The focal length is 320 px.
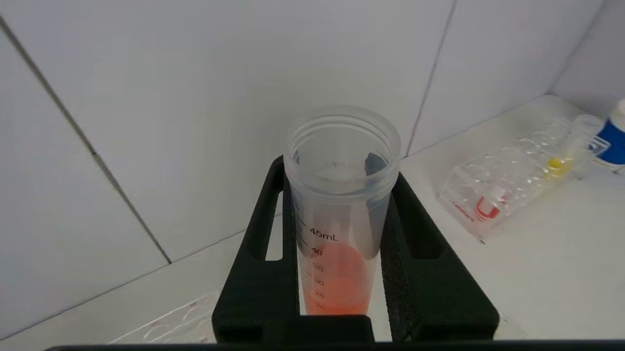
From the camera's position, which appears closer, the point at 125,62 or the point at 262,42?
the point at 125,62

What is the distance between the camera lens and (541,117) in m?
0.636

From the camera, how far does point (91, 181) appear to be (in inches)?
10.87

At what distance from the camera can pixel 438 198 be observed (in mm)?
491

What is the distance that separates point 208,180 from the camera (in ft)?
1.149

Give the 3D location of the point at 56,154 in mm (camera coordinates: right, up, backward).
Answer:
(-199, 14, -245)

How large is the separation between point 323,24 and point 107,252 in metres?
0.331

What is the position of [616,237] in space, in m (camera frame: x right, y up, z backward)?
(0.445, -0.093, -0.452)

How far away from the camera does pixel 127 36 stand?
0.221 metres

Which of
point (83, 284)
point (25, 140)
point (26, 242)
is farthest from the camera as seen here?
point (83, 284)

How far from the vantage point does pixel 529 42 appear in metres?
0.502

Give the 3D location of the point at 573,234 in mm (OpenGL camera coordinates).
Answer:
(385, -90, -454)

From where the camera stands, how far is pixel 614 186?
516 mm

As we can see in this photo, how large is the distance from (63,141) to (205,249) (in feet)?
0.750

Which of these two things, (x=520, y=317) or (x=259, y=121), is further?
(x=520, y=317)

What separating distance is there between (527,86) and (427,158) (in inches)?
10.56

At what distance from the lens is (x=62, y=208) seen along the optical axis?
0.919ft

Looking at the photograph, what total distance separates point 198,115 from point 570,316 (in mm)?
486

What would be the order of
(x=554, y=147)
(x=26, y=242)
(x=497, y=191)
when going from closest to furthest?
1. (x=26, y=242)
2. (x=497, y=191)
3. (x=554, y=147)

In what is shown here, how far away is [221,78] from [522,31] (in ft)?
1.527

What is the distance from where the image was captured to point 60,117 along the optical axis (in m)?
0.230

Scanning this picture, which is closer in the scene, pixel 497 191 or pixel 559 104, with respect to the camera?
pixel 497 191

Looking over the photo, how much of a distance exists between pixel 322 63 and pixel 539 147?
0.444m
